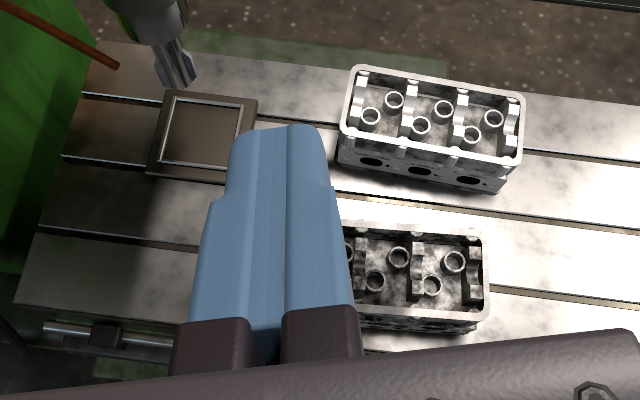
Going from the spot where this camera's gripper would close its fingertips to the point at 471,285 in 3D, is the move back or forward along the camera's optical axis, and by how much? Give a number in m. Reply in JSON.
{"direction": "forward", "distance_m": 0.669}

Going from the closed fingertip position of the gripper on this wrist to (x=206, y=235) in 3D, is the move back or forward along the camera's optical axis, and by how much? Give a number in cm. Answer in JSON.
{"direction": "back", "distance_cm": 3.6}

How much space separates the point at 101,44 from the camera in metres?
1.077

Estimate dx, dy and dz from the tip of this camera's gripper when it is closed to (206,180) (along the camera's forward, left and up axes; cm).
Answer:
(83.1, 19.8, 3.2)

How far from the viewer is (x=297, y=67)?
107.0 centimetres

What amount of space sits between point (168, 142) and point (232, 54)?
336 mm

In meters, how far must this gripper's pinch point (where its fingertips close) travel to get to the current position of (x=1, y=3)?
0.642

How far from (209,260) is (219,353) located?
0.019m

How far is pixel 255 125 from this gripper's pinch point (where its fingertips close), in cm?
91.1

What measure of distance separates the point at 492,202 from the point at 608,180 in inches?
9.08

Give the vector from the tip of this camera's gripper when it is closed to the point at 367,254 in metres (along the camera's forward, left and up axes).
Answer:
(0.733, -0.085, -0.092)

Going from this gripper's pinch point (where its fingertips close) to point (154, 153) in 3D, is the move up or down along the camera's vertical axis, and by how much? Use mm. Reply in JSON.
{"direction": "up", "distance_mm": 83}

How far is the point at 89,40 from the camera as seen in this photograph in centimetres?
129.6

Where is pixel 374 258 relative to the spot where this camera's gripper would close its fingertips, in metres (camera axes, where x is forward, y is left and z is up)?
(0.731, -0.096, -0.098)

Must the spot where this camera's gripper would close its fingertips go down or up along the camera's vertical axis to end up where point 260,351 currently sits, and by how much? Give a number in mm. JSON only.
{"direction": "down", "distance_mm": 27}

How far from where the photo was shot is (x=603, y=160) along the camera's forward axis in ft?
3.378

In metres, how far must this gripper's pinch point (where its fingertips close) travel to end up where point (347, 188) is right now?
0.854

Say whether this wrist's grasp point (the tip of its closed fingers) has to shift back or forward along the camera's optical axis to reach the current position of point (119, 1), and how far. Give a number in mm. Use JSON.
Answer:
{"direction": "forward", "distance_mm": 453}

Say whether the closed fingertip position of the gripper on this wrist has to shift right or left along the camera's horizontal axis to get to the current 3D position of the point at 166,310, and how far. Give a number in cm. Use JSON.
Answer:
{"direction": "left", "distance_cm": 25.2}

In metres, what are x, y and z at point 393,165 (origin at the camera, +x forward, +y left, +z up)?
(0.953, -0.132, 0.062)
